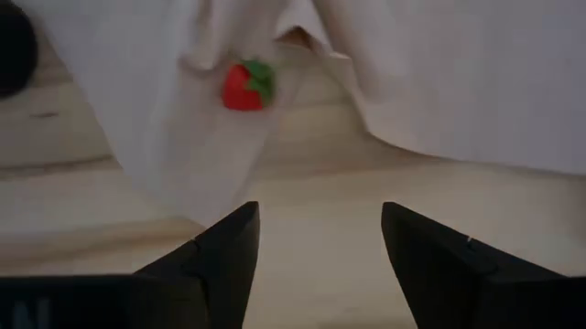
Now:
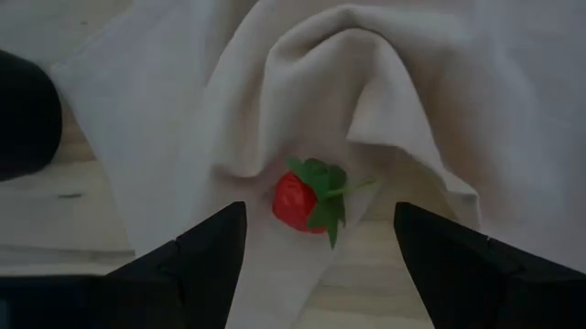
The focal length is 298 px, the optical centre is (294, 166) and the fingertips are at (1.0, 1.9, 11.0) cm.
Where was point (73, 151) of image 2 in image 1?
[48, 74]
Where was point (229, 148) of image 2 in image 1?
[191, 46]
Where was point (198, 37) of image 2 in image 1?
out of view
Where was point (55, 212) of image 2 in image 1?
[30, 131]
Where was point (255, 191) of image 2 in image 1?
[210, 85]
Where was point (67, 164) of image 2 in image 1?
[42, 87]
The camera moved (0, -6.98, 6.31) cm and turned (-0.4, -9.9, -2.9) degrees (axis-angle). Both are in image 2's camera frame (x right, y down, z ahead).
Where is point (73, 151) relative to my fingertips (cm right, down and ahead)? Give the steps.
Match in image 1: (48, 74)
Lens distortion: small
Corrected for the turn = (48, 74) rotated by (0.4, 9.9, 2.9) degrees = (128, 72)
Disparity in y = 72 - 151 = -79 px
Pixels from centre = 72 - 166 = -94 px
Depth = (focal length × move down - pixels from centre × move ahead) / disparity = (298 × (-6.98) - (-94) × 6.31) / (-79) = (-2080.04 - (-593.14)) / (-79) = -1486.9 / (-79) = 18.8 cm
Right of the camera ≈ -14.1 cm
Down from the camera ≈ -1.0 cm
From the fingertips = (right, down, depth) - fingertips = (-14.1, -1.0, 18.8) - (1.0, 1.9, 11.0) = (-15.1, -2.9, 7.8) cm
Between the fingers? no
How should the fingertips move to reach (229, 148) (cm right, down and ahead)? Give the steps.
Match in image 1: (191, 46)
Lens distortion: small
Corrected for the turn = (191, 46) rotated by (0.4, 9.9, 2.9) degrees = (252, 45)
Disparity in y = 45 - 148 = -103 px
Pixels from centre = 45 - 166 = -121 px
Depth = (focal length × move down - pixels from centre × move ahead) / disparity = (298 × (-6.98) - (-121) × 6.31) / (-103) = (-2080.04 - (-763.51)) / (-103) = -1316.53 / (-103) = 12.8 cm
Right of the camera = (x - centre x) × depth / focal length = (229 - 294) × 12.8 / 298 = -2.8 cm
Down from the camera = (y - centre y) × depth / focal length = (148 - 166) × 12.8 / 298 = -0.8 cm
From the fingertips = (right, down, depth) - fingertips = (-2.8, -0.8, 12.8) - (1.0, 1.9, 11.0) = (-3.8, -2.7, 1.8) cm
Between the fingers? no
